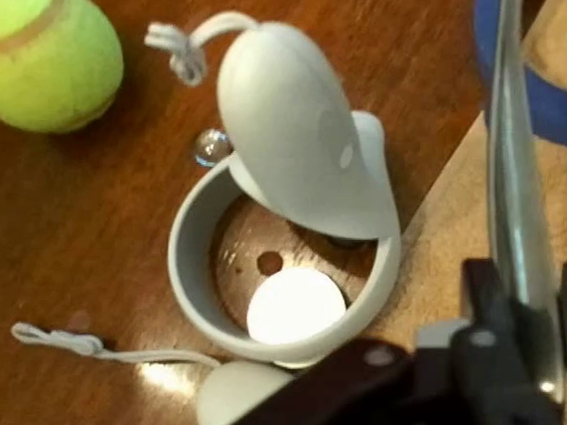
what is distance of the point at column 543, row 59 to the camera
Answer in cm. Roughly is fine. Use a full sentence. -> Looking through the camera, the point at column 543, row 59 is about 32 cm away.
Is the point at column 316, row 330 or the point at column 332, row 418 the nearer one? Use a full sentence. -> In the depth comparison of the point at column 316, row 330 and the point at column 332, row 418, the closer one is the point at column 332, row 418.
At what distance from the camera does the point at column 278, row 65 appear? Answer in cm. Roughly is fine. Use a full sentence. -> Measured from the camera, the point at column 278, row 65 is 21 cm away.
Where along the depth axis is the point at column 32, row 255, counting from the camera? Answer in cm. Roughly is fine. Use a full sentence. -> The point at column 32, row 255 lies at roughly 35 cm from the camera.
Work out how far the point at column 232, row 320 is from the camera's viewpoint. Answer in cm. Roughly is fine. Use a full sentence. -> Looking through the camera, the point at column 232, row 320 is about 32 cm away.
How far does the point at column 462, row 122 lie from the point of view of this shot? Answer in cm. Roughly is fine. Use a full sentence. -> The estimated depth of the point at column 462, row 122 from the camera is 32 cm.
